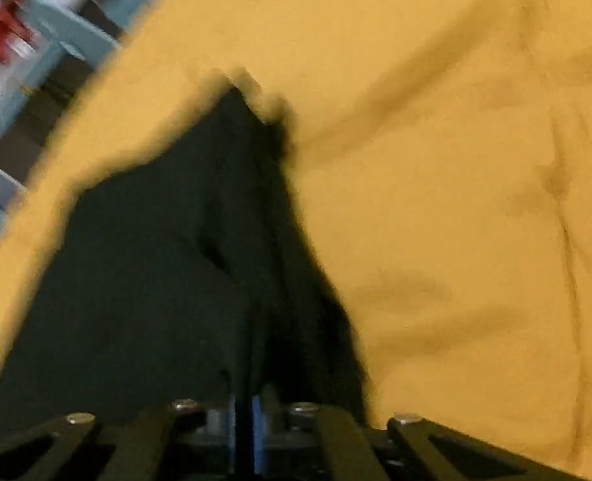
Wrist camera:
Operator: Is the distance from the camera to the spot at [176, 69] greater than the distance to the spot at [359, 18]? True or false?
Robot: true
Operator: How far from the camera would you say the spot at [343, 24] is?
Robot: around 36.2 centimetres
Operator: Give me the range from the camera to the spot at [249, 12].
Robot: around 54.0 centimetres
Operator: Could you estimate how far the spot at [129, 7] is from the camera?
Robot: around 176.9 centimetres
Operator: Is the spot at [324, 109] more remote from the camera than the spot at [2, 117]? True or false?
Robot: false
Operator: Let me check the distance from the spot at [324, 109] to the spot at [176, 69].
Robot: around 33.7 centimetres
